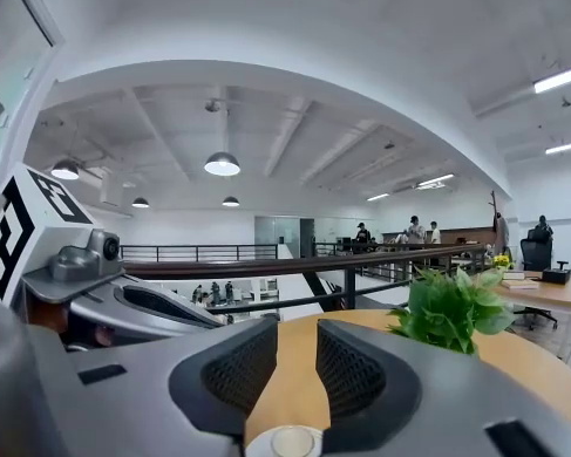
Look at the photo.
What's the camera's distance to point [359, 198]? 5772 millimeters
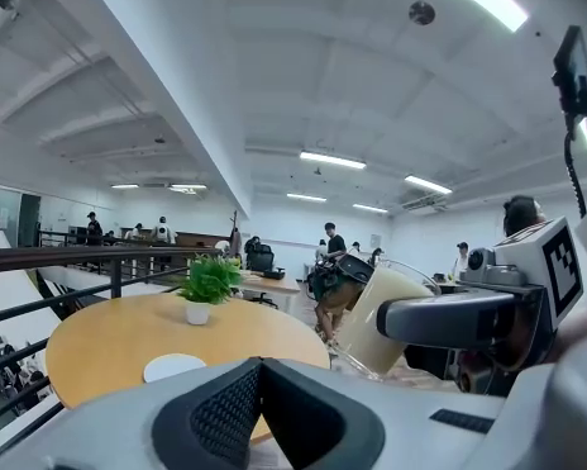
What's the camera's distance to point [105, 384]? 199 millimeters
